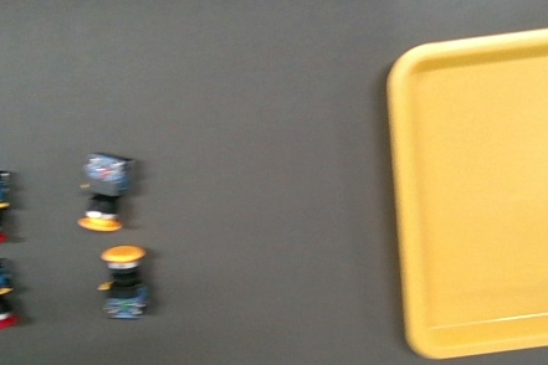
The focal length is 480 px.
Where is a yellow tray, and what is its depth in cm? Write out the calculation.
Position in the image: (525, 133)
Opposite edges: (522, 33), (546, 343)
Size in pixels = √((546 - 522)² + (343 - 33)²) = 311 px
Physical size ≈ 33.1 cm
Distance = focal length × physical size / size in pixels = 480 × 33.1 / 311 = 51.1 cm
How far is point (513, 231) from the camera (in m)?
0.526
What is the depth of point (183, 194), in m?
0.521
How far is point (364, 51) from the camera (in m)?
0.484
